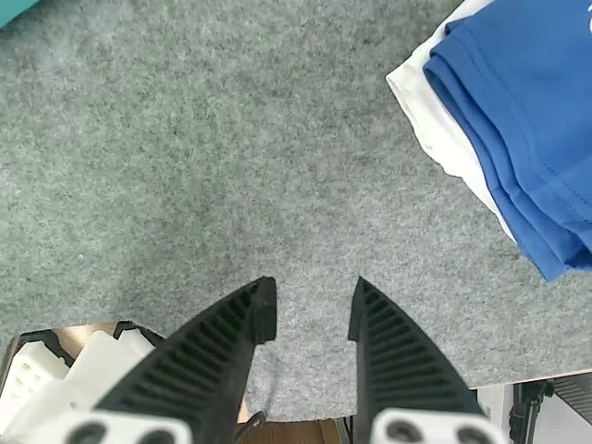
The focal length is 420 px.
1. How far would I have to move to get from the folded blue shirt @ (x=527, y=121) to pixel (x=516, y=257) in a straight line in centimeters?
10.5 centimeters
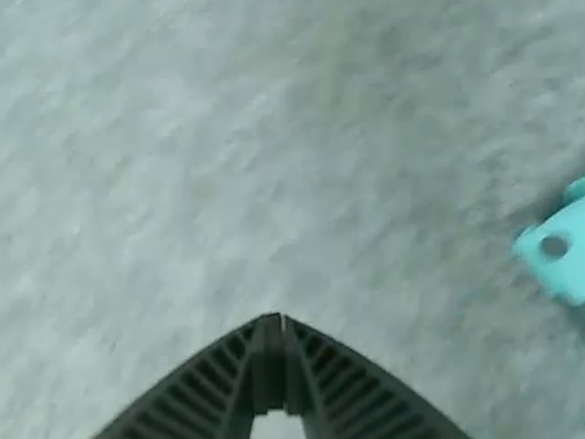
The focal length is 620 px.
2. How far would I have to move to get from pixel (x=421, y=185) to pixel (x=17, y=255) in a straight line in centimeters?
17.9 centimeters
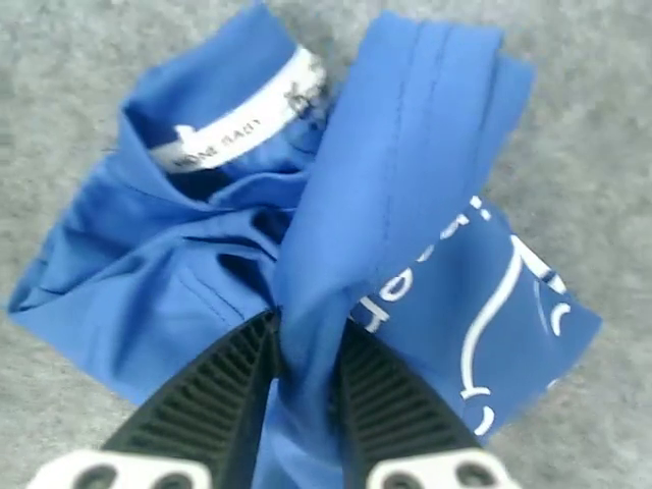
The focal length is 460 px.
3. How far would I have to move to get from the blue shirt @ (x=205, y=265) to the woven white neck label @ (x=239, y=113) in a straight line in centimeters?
4.6 centimeters
